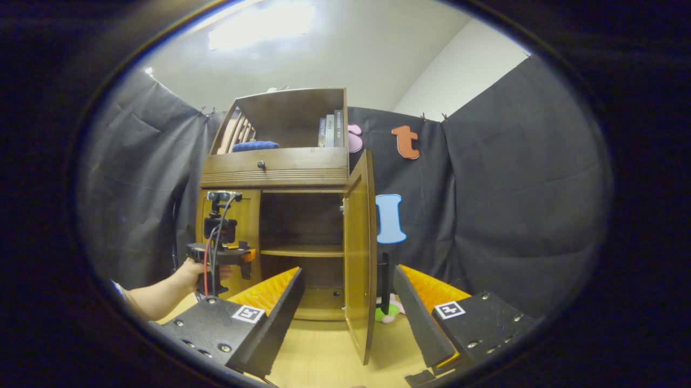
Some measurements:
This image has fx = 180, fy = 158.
Prompt: does the blue folded cloth at [256, 145] sit closer to the lens than the point at [367, 279] does
Write 1 for yes and 0 for no.
Response: 0

Prompt: What's the depth to the point at [486, 148]? No need to be exact. Reply in plain English.
Response: Around 75 centimetres.

Prompt: is the point at [348, 251] more distant from the lens than the point at [248, 118]
Write 1 for yes and 0 for no.
Response: 0

Prompt: How much distance separates the camera from the point at [401, 148]? No need to be exact. Reply in plain English.
Response: Its depth is about 107 centimetres.

Prompt: Estimate, in the real 3D scene, the distance from the point at [348, 251] to the point at [392, 250]. No need to be exact. Reply in plain English.
Response: Looks like 58 centimetres.

